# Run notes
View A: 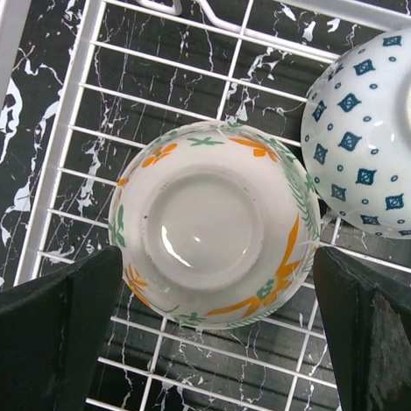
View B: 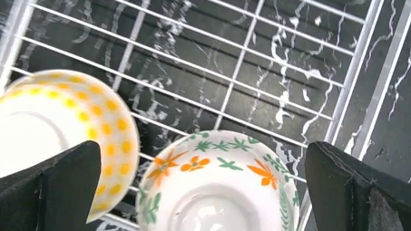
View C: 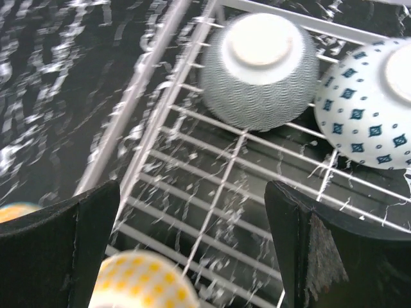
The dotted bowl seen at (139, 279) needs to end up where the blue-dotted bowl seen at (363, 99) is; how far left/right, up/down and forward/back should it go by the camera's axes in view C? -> right: 175 millimetres; up: 144 millimetres; back: 13 millimetres
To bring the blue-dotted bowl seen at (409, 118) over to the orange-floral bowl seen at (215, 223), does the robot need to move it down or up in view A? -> down
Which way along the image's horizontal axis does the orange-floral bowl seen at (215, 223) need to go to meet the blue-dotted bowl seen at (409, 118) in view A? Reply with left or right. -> right
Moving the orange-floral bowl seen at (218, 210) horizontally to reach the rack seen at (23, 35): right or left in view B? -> left
